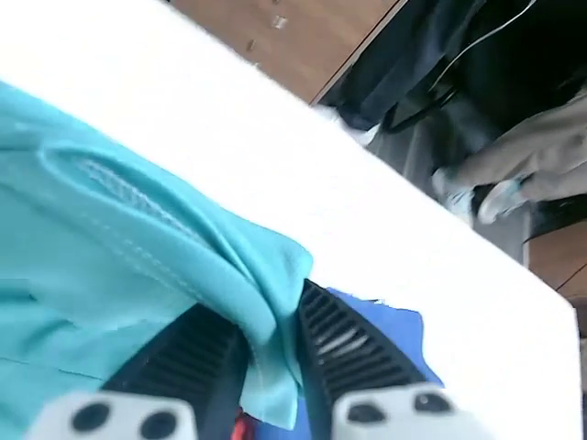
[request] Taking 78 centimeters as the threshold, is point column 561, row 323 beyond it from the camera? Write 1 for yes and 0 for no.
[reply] 0
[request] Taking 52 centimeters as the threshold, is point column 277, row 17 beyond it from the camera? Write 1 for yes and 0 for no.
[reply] 1
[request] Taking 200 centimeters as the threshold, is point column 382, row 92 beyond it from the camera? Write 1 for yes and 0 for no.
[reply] 0
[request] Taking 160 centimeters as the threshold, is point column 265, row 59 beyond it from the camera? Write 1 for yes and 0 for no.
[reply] 0
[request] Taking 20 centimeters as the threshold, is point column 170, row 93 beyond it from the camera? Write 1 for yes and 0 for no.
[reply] 1
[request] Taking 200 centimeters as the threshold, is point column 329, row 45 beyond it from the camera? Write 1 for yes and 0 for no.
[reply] 0
